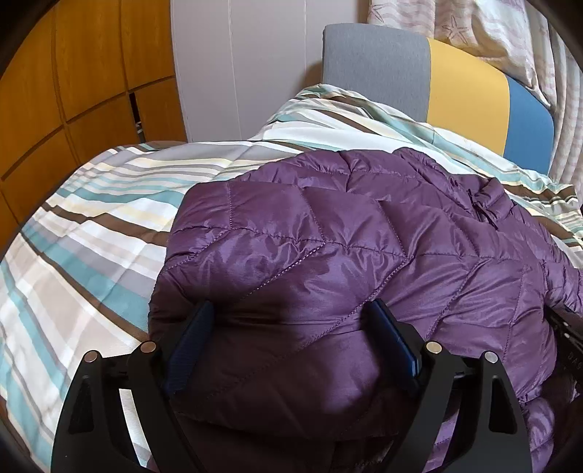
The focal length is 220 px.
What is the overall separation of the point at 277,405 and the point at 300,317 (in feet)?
0.152

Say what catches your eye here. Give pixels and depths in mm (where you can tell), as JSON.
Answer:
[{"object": "purple quilted puffer jacket", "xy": [328, 237], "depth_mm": 131}, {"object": "striped duvet", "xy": [91, 226]}]

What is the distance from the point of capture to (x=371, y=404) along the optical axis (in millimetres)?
80

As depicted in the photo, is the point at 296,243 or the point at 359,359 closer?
the point at 359,359

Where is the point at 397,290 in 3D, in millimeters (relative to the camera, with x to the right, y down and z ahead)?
(58, 26, 112)

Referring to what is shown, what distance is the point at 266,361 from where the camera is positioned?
3.84 inches

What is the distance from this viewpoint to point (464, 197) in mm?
187

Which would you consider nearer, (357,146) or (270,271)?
(270,271)

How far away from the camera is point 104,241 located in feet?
0.603

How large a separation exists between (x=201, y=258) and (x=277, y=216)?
5.2cm

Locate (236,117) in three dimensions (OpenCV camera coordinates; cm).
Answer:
(-31.8, -72.4, 112.8)

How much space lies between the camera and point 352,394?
0.275ft

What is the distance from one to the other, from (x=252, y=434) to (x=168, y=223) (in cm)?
19.4

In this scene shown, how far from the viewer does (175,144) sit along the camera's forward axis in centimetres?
34.6

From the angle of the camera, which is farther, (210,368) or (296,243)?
(296,243)

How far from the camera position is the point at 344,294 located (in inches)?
4.50

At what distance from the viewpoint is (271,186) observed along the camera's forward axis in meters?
0.160

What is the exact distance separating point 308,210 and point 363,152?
0.380 ft
